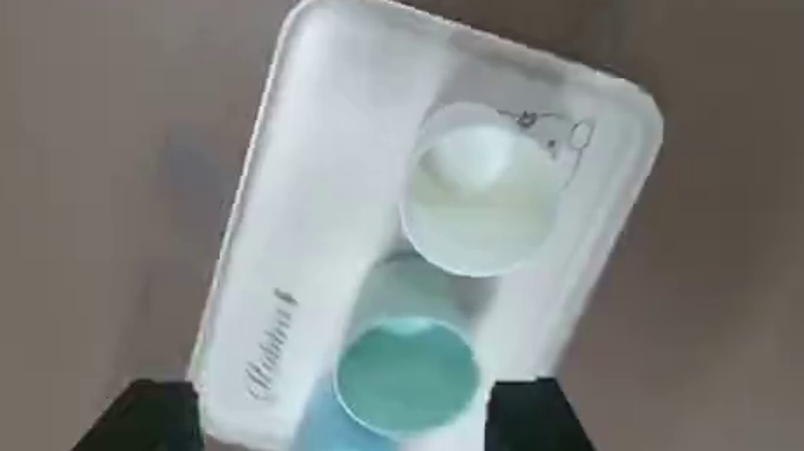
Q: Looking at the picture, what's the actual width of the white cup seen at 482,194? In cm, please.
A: 8.5 centimeters
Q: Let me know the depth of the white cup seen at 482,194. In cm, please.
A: 40.0 centimeters
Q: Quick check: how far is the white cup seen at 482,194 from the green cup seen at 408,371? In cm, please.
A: 11.4 centimeters
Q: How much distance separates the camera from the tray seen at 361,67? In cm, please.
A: 37.2 centimeters
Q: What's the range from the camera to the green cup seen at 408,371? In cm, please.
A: 39.8 centimeters
